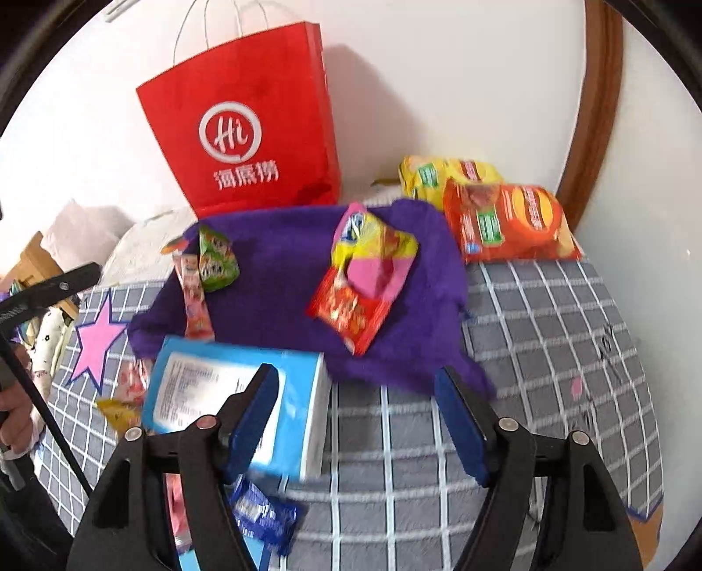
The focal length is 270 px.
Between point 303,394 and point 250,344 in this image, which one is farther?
point 250,344

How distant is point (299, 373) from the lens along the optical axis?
180mm

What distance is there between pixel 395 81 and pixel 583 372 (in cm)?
45.3

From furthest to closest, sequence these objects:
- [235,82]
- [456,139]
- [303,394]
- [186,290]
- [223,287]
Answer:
[456,139] → [223,287] → [186,290] → [235,82] → [303,394]

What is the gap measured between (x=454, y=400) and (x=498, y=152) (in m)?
0.482

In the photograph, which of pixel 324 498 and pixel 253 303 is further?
pixel 253 303

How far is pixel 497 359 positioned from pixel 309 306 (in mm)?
198

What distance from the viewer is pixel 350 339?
0.799 feet

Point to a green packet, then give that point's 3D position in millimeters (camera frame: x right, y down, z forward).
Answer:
[215,259], at (-169, -47, 290)

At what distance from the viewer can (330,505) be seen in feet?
0.554

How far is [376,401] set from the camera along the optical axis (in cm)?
22.2

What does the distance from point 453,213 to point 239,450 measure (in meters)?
0.313

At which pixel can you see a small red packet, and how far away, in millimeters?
(347, 312), 242 millimeters

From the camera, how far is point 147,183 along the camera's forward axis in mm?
395

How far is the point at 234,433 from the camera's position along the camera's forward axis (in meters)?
0.067

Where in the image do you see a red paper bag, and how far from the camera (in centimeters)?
(250, 128), 24.9 centimeters

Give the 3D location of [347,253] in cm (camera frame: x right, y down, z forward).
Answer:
(-0.9, -4.4, 25.9)

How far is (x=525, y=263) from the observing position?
11.66 inches

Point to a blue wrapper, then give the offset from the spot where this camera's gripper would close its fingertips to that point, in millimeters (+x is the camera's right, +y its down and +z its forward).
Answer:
[263,514], offset (-73, 130, 22)

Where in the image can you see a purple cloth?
(281, 286)

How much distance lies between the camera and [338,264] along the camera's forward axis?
0.263m

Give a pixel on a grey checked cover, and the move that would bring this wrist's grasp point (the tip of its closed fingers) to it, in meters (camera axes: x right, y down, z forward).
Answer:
(549, 352), offset (0.199, 0.018, 0.096)

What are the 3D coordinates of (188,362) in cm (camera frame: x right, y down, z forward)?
(-13.9, 5.2, 18.9)
